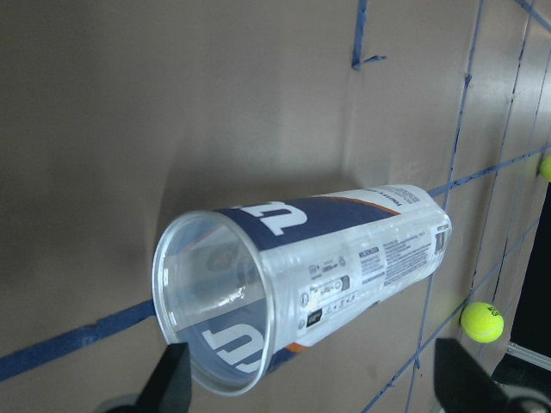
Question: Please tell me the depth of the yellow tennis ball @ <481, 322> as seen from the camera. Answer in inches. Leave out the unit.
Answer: 26.3

